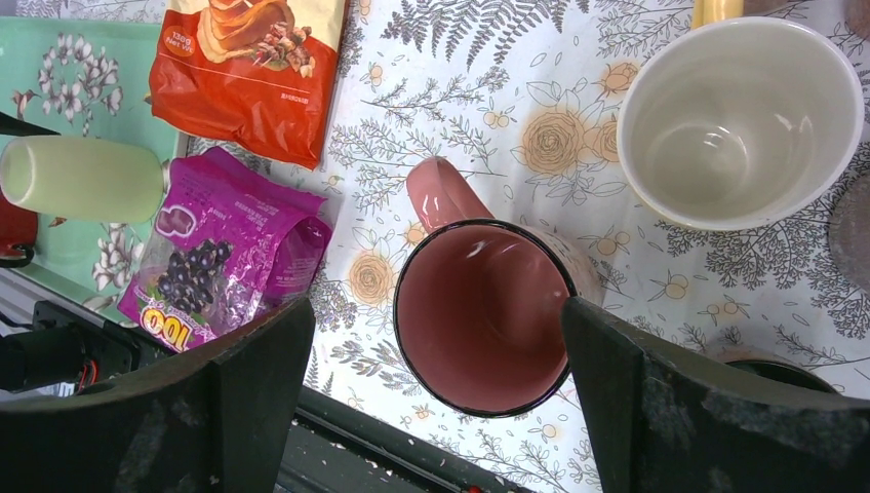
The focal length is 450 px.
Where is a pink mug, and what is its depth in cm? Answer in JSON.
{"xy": [493, 272], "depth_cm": 29.7}
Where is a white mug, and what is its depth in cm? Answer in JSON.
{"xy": [741, 113], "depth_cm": 23.8}
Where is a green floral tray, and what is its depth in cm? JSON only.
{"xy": [74, 62], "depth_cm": 51.7}
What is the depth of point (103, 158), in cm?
40.5
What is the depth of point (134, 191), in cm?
42.9
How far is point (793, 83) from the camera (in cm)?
17.9
